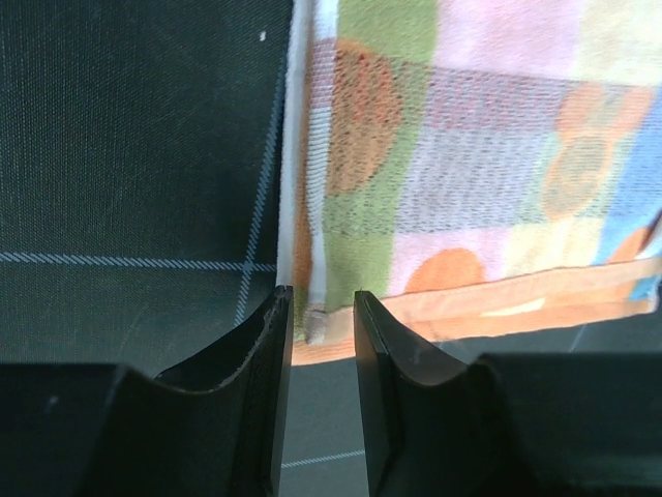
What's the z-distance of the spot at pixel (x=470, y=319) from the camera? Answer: It's 19.8 centimetres away.
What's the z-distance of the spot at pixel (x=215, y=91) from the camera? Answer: It's 11.9 centimetres away.
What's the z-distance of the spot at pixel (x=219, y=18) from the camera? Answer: It's 11.1 centimetres away.
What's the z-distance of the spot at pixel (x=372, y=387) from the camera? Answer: It's 8.6 centimetres away.
